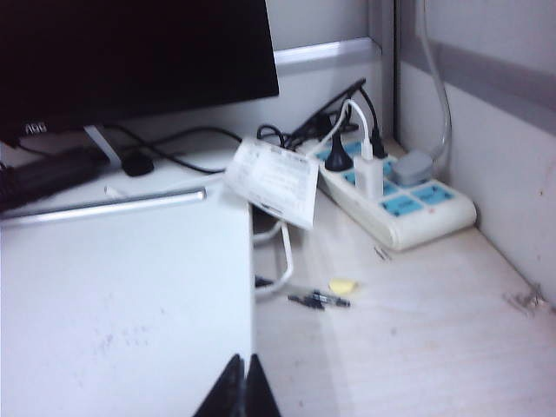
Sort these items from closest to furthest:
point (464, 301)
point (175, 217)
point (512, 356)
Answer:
1. point (512, 356)
2. point (464, 301)
3. point (175, 217)

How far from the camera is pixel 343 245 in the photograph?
16.60 inches

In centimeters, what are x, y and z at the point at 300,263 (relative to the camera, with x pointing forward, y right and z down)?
(40.5, 1.8, 5.8)

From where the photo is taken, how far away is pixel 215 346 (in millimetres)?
246

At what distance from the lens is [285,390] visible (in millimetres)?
279

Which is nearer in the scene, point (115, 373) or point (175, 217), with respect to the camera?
point (115, 373)

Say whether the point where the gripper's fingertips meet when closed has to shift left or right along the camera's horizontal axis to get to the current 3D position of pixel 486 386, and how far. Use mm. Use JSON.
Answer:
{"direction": "right", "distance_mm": 142}

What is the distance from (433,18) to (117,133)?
42.1 cm

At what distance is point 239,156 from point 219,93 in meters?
0.081

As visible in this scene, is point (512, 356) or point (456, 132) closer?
point (512, 356)

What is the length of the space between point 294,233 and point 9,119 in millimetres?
333

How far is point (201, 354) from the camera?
0.242m

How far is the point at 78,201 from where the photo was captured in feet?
1.545

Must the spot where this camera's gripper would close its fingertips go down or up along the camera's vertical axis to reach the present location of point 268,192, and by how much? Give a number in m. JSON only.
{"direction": "up", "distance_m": 0.053}

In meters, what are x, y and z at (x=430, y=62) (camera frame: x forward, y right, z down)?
(0.463, 0.172, -0.168)

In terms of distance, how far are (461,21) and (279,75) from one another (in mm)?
256

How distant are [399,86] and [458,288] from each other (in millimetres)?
347

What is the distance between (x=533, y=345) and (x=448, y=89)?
0.272 metres

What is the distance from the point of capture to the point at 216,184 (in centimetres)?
45.9

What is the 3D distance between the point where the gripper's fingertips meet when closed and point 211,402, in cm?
1.8

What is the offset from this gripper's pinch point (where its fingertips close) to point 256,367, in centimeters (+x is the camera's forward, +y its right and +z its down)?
(-0.8, 0.3, -0.1)

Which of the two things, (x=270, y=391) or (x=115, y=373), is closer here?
(x=270, y=391)

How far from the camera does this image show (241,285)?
0.964ft

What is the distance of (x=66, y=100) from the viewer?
418 mm

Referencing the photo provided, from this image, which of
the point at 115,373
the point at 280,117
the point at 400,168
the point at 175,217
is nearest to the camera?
the point at 115,373

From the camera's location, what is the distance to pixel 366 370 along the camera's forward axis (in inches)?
11.21

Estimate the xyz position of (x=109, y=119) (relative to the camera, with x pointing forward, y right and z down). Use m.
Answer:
(0.430, -0.188, -0.095)
